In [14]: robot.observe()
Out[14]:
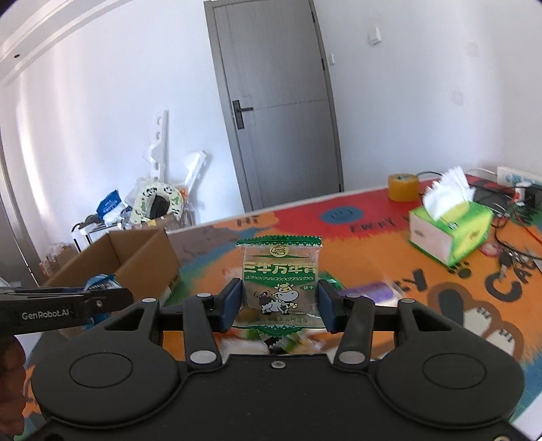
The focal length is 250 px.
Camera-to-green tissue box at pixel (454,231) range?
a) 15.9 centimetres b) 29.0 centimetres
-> b) 29.0 centimetres
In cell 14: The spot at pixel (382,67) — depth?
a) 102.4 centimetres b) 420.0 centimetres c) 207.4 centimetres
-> a) 102.4 centimetres
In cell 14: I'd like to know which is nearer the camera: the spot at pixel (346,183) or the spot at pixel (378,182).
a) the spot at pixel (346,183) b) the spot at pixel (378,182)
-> b) the spot at pixel (378,182)
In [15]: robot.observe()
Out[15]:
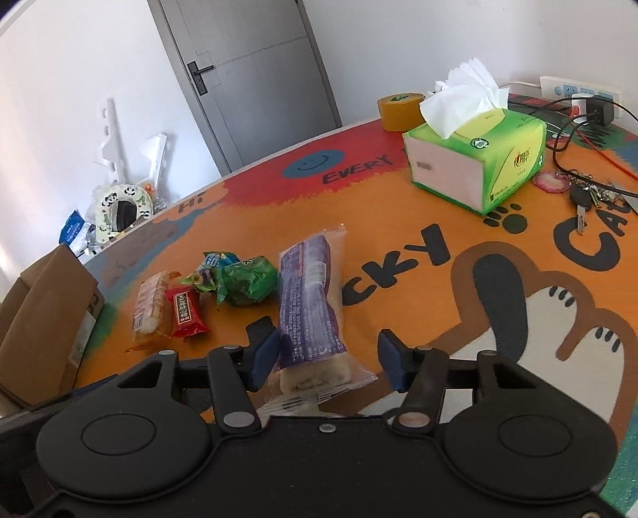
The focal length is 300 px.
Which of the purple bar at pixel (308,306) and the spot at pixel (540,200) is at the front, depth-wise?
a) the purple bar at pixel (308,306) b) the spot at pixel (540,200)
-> a) the purple bar at pixel (308,306)
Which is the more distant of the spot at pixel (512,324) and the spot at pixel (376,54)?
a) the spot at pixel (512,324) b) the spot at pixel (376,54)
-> b) the spot at pixel (376,54)
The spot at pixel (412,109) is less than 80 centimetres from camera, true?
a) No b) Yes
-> b) Yes
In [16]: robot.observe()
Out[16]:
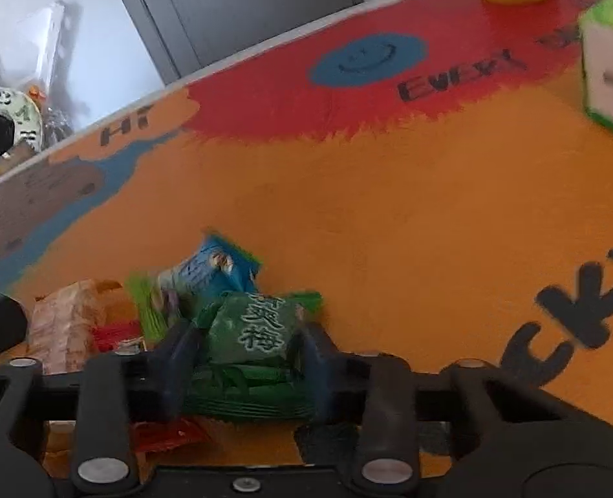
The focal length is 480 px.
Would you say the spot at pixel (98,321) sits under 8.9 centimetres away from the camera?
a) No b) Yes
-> a) No
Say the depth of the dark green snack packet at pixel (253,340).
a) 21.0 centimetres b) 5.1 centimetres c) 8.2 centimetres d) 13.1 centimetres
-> d) 13.1 centimetres
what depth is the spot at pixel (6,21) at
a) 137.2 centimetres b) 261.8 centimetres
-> a) 137.2 centimetres
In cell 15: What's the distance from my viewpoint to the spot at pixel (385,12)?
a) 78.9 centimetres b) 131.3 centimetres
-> a) 78.9 centimetres
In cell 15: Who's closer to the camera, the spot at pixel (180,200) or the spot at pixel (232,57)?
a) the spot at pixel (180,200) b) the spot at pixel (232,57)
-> a) the spot at pixel (180,200)
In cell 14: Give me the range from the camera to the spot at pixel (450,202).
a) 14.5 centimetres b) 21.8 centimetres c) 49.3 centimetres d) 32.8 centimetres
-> d) 32.8 centimetres
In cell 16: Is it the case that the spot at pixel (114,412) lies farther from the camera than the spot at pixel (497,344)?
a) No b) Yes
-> a) No
